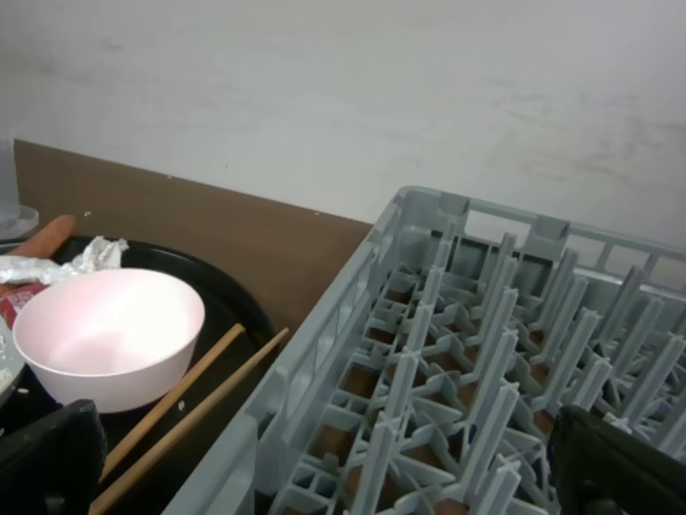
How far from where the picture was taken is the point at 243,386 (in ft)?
1.07

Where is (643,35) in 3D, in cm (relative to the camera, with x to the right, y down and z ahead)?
(31.5, -23.3, 49.7)

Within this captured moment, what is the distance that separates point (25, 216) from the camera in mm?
504

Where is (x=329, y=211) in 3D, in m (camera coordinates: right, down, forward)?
(-0.020, -0.067, 0.668)

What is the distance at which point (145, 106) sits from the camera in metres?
0.67

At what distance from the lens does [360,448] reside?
291 mm

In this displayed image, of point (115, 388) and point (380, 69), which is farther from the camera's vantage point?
point (380, 69)

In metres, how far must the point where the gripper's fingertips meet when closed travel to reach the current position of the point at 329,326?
0.19

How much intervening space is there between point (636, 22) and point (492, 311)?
1.143 feet

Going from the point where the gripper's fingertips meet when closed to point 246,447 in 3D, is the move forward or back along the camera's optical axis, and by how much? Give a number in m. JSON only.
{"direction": "forward", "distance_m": 0.092}

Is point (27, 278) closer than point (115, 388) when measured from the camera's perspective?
No

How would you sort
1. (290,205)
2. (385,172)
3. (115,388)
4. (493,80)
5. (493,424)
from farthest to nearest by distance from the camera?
1. (290,205)
2. (385,172)
3. (493,80)
4. (115,388)
5. (493,424)

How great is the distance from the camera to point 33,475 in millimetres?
70

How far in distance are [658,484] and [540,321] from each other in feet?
1.32

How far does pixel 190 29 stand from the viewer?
2.002 feet

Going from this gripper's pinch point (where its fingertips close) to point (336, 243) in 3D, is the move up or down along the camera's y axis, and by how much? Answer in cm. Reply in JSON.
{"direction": "up", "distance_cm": 5.2}

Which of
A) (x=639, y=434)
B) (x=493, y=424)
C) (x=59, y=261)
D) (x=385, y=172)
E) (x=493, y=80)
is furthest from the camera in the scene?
(x=385, y=172)

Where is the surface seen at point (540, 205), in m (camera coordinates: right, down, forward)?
(0.247, -0.065, 0.593)

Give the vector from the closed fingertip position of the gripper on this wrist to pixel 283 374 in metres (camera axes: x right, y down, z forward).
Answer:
(-0.023, 0.020, 0.122)

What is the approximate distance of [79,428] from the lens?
0.274 feet

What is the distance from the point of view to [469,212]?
1.608ft

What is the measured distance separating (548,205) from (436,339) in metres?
0.29

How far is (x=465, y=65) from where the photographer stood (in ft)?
1.81

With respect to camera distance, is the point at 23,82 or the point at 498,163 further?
the point at 23,82

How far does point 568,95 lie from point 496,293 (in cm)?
27.4

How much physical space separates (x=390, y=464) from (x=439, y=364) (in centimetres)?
11.6

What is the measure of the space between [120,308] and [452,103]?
1.439ft
